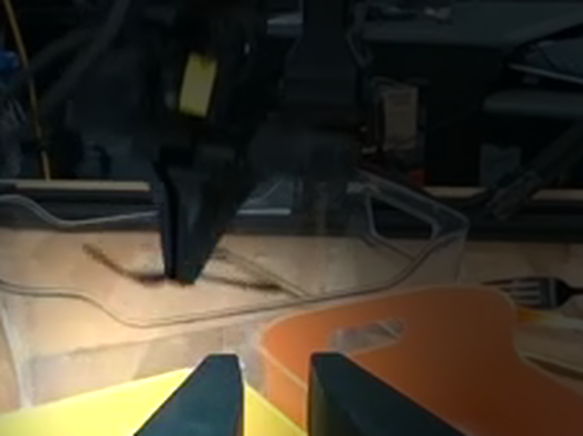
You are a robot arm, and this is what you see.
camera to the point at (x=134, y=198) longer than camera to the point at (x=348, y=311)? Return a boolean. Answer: true
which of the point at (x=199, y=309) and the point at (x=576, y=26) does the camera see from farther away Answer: The farther one is the point at (x=576, y=26).
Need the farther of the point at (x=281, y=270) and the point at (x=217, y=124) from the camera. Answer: the point at (x=281, y=270)
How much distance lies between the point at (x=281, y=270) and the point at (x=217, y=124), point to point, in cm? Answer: That's roughly 26.2 centimetres.
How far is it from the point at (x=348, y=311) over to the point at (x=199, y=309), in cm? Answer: ~20.3 centimetres
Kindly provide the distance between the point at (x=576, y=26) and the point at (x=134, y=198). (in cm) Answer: It comes to 72.3 centimetres.
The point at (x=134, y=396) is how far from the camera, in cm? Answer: Its depth is about 36.8 centimetres.
